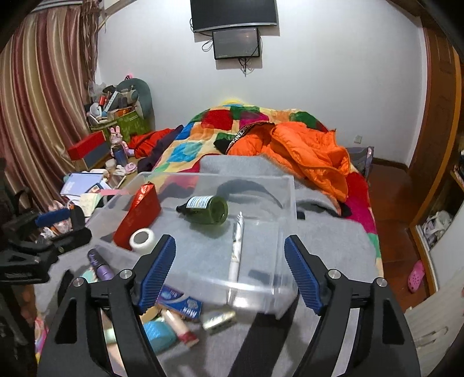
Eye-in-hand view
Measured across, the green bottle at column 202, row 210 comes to 41 mm.
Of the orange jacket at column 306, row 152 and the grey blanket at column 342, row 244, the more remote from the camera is the orange jacket.
